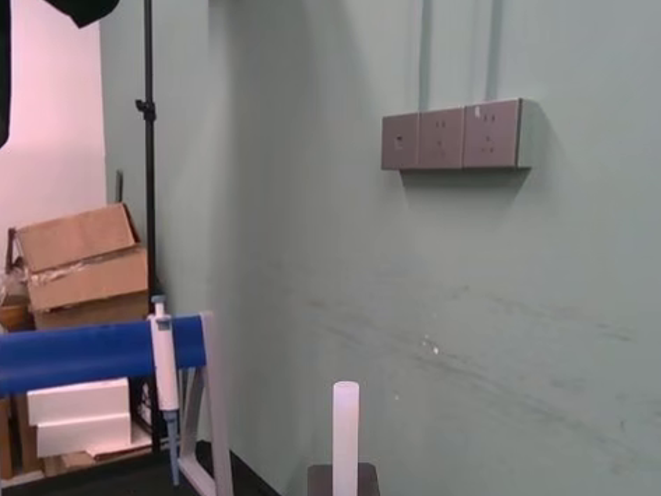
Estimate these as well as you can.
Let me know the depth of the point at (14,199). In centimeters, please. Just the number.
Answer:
242
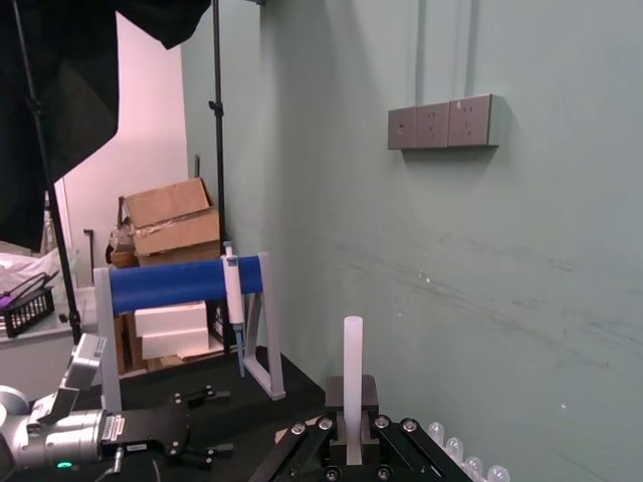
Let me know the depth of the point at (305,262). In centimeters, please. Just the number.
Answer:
136
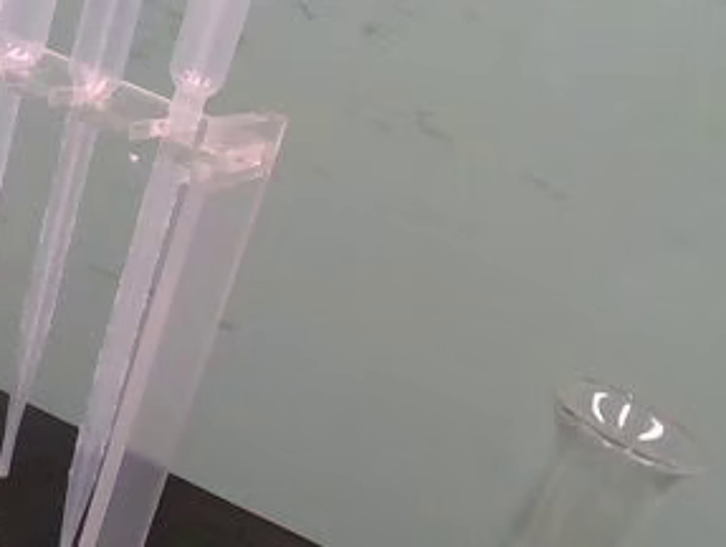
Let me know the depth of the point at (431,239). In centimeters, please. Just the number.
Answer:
66
